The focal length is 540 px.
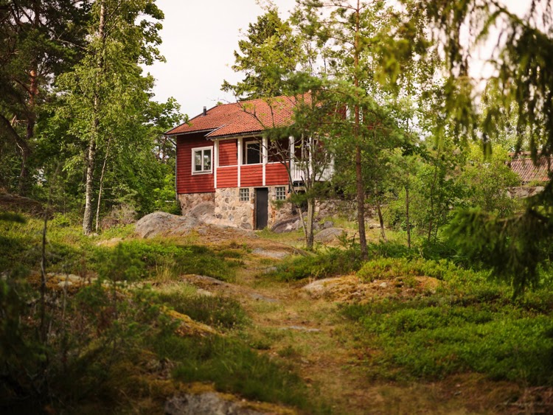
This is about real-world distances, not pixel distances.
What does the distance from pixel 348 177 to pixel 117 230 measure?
12.2m

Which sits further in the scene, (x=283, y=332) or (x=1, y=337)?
(x=283, y=332)

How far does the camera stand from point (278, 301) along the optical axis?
11266 mm

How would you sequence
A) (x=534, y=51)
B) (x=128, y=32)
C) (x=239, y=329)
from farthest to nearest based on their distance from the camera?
1. (x=128, y=32)
2. (x=239, y=329)
3. (x=534, y=51)

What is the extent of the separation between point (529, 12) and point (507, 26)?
38cm

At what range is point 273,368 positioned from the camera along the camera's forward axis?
665cm

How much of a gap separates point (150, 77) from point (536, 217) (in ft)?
71.4

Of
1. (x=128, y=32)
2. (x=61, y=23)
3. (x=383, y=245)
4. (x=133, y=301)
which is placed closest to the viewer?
(x=133, y=301)

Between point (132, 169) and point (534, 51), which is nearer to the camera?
point (534, 51)

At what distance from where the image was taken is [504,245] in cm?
637

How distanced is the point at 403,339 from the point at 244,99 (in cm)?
3050

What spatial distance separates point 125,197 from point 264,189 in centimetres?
908

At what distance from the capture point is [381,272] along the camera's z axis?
40.0 feet

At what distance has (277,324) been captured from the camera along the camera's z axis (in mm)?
9438

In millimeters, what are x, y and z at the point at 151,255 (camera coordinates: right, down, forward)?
(-3284, 1259, 14289)

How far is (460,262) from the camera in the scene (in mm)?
12852

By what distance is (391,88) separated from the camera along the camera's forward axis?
21.3ft

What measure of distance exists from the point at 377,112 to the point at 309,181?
747 cm

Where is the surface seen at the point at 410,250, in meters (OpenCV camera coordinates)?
(3.43, 1.11, 13.94)

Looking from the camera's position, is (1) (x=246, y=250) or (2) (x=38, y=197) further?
(2) (x=38, y=197)

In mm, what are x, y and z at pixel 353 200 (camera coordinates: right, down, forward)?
(2241, -214, 15820)

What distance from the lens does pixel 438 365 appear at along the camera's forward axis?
7086 mm

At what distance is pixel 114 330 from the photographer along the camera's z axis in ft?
18.1
